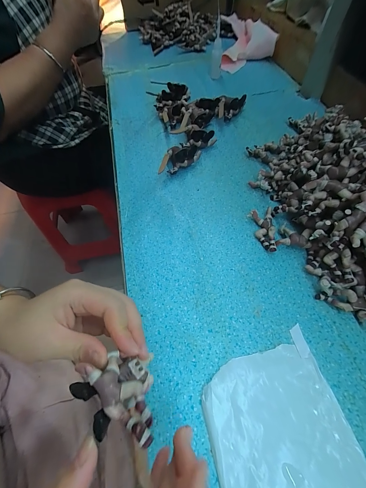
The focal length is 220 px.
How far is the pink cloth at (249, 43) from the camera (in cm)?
56.4
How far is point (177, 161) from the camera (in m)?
0.333
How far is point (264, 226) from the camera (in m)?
0.272
